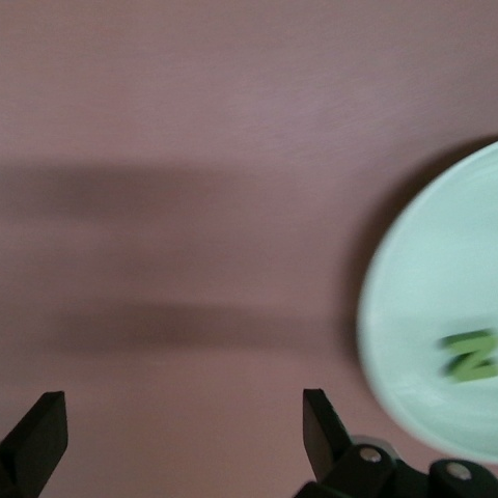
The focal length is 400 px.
Robot, is the green plate at (449, 313) under 100 mm from your finger tips?
No.
